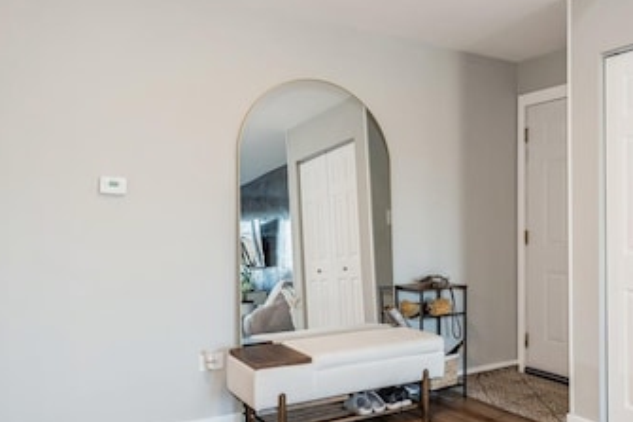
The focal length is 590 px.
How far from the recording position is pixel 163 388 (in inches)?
128

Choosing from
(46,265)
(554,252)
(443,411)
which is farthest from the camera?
(554,252)

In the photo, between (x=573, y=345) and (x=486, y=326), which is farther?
(x=486, y=326)

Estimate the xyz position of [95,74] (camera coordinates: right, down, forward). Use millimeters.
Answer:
(-1096, -683, 3143)

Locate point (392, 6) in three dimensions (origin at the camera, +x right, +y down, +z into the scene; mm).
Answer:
(459, -1205, 3474)

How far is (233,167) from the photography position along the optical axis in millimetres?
3445

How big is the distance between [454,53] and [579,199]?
1.67m

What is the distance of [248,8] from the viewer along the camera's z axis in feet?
11.6

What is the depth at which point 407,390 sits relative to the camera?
3.67 meters

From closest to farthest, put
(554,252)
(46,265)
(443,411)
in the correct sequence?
1. (46,265)
2. (443,411)
3. (554,252)

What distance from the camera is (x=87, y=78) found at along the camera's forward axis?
10.2ft

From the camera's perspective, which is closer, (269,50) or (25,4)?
(25,4)

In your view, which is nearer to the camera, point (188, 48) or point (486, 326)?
point (188, 48)

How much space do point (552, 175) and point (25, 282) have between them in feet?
11.5

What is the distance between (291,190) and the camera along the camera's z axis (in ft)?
11.8

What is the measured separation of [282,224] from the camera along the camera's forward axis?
3548 millimetres

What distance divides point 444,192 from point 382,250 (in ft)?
2.32

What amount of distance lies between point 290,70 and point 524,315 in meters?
2.59

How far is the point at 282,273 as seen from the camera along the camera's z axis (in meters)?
3.56

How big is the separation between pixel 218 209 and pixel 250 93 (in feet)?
2.31

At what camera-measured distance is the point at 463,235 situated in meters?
4.28

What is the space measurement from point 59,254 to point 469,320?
275 centimetres

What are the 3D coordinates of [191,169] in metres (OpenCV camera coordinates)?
(-0.67, -0.23, 3.34)
